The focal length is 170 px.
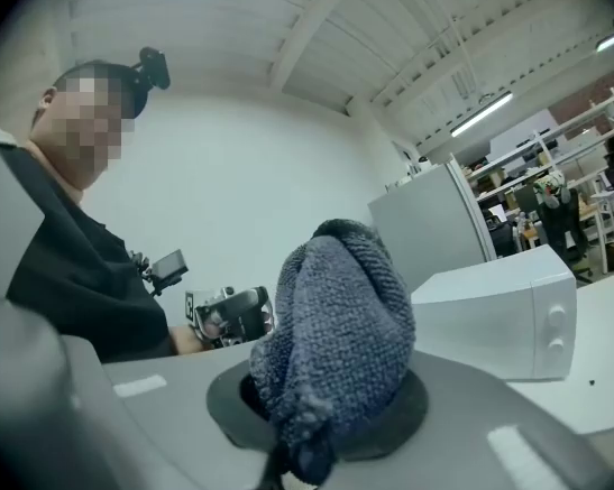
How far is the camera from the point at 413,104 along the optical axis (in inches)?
62.48

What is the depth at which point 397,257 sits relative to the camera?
0.85 metres

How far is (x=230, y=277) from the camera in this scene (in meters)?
0.65

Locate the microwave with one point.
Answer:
(506, 315)

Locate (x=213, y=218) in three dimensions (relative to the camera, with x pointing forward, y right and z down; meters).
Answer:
(0.681, -0.396, -0.115)

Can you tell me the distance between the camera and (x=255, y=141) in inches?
35.74

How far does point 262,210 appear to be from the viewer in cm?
79.5

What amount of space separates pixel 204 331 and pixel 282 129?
1229 millimetres

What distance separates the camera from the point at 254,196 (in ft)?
2.62

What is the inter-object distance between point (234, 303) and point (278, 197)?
0.71m

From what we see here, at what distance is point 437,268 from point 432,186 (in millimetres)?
413

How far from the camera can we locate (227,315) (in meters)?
0.23

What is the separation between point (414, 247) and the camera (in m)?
0.78

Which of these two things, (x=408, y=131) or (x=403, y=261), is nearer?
(x=403, y=261)

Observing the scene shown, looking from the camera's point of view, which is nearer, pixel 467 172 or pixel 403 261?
pixel 403 261

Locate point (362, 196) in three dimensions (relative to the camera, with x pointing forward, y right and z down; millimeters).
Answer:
(1167, 395, -355)

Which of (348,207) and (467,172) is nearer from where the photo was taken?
(348,207)

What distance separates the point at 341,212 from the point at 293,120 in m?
0.82

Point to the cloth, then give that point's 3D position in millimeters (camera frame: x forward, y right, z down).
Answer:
[331,336], at (56, 8, 33)
